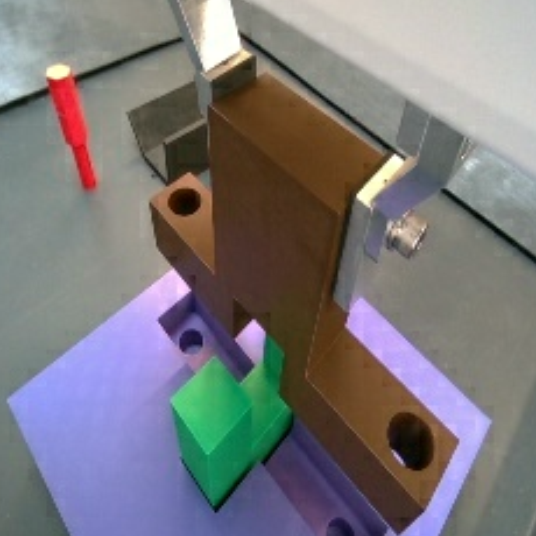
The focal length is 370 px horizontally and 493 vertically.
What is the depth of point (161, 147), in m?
0.448
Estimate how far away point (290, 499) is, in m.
0.236
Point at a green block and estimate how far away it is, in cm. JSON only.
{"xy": [210, 413], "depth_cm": 17.9}
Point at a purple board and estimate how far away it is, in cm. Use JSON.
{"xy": [96, 425], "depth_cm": 22.8}
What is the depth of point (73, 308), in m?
0.333
